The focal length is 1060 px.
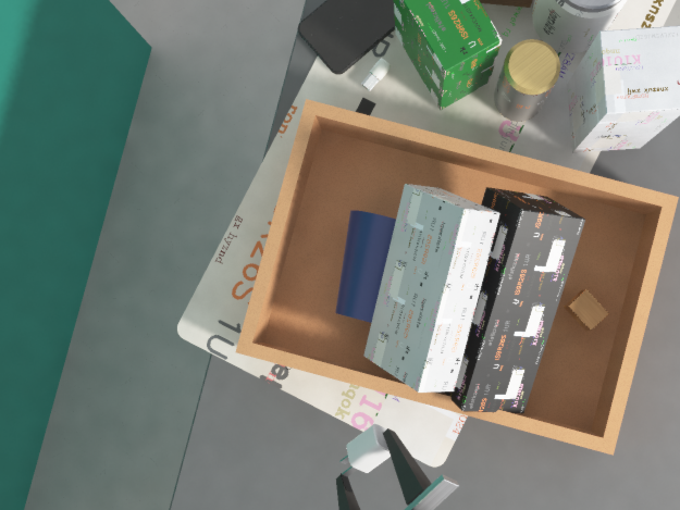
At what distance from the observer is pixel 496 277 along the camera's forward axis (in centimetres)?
97.5

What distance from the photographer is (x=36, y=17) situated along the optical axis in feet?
4.340

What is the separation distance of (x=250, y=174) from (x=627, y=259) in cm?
82.3

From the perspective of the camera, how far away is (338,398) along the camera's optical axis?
1.108m

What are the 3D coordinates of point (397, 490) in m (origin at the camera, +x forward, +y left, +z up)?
(1.097, -0.060, -0.245)

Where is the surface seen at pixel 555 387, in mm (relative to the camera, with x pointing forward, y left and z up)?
(1090, -223, -138)

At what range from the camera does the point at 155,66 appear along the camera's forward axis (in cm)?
179.6

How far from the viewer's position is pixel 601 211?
43.34 inches

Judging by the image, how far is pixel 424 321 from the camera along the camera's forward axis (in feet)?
3.185

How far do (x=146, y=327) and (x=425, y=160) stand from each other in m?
0.796

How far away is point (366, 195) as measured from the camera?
1.119 metres

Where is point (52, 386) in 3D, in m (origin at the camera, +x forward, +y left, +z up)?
(1.739, 0.463, -0.213)

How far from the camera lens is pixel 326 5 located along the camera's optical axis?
113.2 centimetres

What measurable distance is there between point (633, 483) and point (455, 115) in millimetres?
427

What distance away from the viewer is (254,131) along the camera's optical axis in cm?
177.7

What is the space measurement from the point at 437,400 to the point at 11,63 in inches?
26.10
